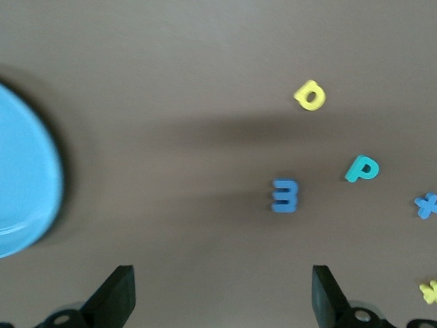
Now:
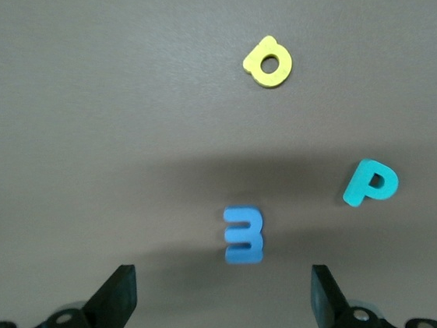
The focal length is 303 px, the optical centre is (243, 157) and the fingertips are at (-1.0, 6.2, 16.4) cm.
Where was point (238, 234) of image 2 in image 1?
[281, 195]
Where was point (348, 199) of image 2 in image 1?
[348, 178]
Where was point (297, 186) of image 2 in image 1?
[319, 168]
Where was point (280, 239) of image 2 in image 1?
[306, 199]
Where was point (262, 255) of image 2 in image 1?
[295, 208]
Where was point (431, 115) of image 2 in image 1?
[403, 132]
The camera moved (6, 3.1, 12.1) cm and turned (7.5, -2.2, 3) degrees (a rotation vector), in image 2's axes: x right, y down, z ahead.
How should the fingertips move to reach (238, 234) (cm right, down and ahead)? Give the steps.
Match in image 1: (281, 195)
Lens distortion: small
Corrected for the turn = (281, 195) rotated by (-7.5, 2.2, -3) degrees = (297, 234)
Disparity in x = 297 - 238 = 59 px
Pixels from centre = 297 - 243 = 54 px
Depth = (focal length * move right - pixels from centre * move ahead) / disparity = (303 * 6 - 54 * 12.1) / 59 = (1818 - 653.4) / 59 = 1164.6 / 59 = 19.7 cm
Right of the camera = (x - centre x) * depth / focal length = (238 - 243) * 19.7 / 303 = -0.3 cm
Down from the camera = (y - centre y) * depth / focal length = (234 - 157) * 19.7 / 303 = 5.0 cm
From the fingertips = (right, down, depth) - fingertips = (-0.3, 5.0, 19.7) - (-1.0, 6.2, 16.4) = (0.7, -1.2, 3.3) cm
Between the fingers? no
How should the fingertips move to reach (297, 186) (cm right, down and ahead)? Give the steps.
Match in image 1: (319, 168)
Lens distortion: small
Corrected for the turn = (319, 168) rotated by (-7.5, 2.2, -3) degrees = (334, 204)
Disparity in x = 334 - 297 = 37 px
Pixels from centre = 334 - 243 = 91 px
Depth = (focal length * move right - pixels from centre * move ahead) / disparity = (303 * 6 - 91 * 12.1) / 37 = (1818 - 1101.1) / 37 = 716.9 / 37 = 19.4 cm
Right of the camera = (x - centre x) * depth / focal length = (297 - 243) * 19.4 / 303 = 3.5 cm
Down from the camera = (y - centre y) * depth / focal length = (186 - 157) * 19.4 / 303 = 1.9 cm
From the fingertips = (right, down, depth) - fingertips = (3.5, 1.9, 19.4) - (-1.0, 6.2, 16.4) = (4.5, -4.3, 3.0) cm
Between the fingers? no
